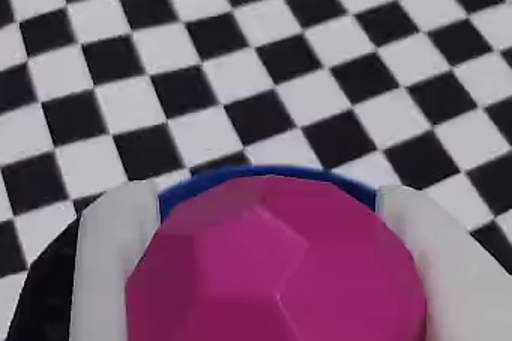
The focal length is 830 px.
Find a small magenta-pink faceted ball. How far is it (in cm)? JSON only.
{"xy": [277, 298], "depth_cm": 7.6}
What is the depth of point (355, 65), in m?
0.295
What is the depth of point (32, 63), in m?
0.287
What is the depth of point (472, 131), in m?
0.275
